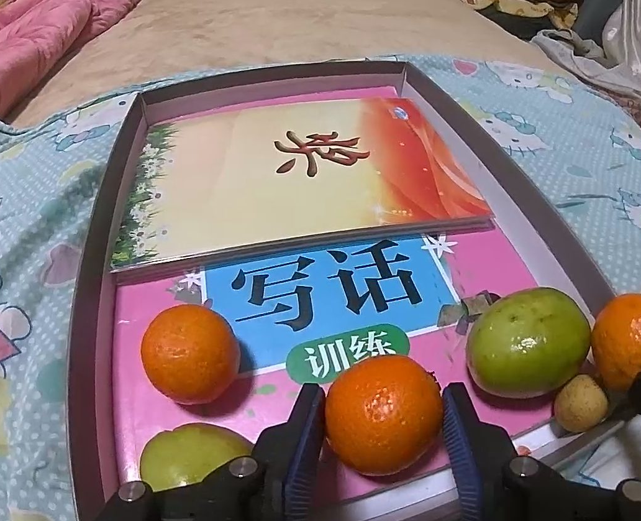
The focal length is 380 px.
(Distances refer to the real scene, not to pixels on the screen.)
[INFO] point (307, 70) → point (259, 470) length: 11.4 in
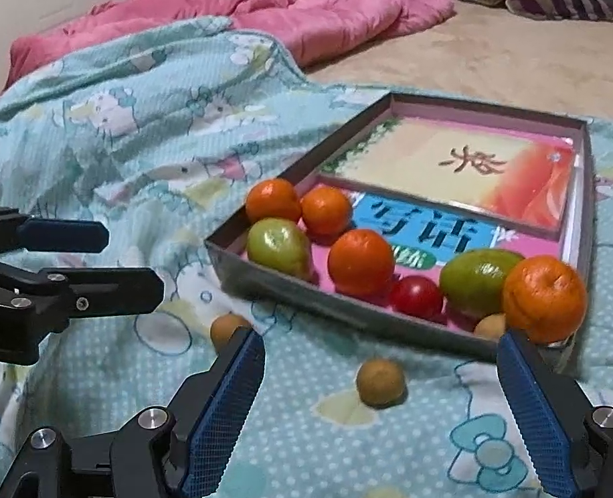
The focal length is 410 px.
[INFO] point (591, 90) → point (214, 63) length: 22.6 in
